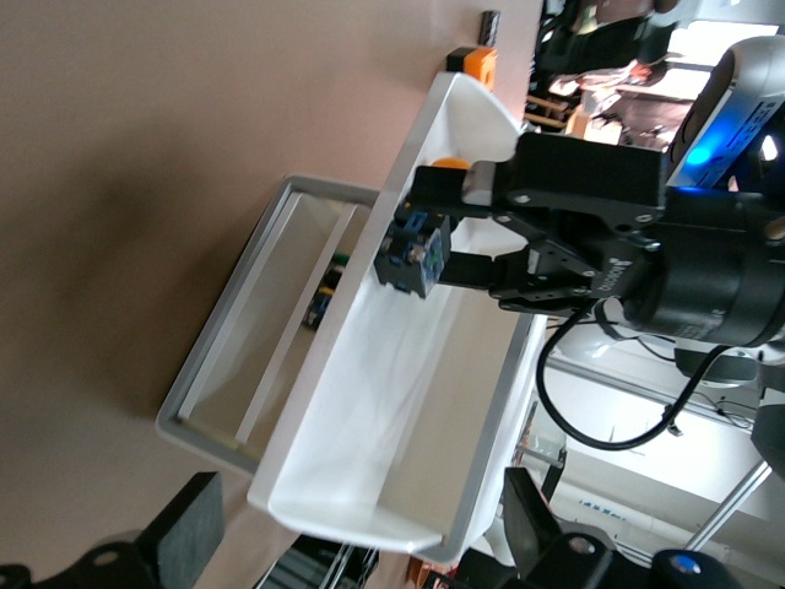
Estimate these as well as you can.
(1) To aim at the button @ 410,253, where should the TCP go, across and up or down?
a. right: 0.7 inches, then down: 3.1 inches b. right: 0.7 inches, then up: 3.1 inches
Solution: b
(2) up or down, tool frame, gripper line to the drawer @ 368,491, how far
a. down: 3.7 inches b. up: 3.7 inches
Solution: a
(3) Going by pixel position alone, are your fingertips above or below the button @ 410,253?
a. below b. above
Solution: a
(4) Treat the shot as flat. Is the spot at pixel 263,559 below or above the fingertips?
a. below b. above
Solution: a
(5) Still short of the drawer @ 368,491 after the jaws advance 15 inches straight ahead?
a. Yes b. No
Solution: b
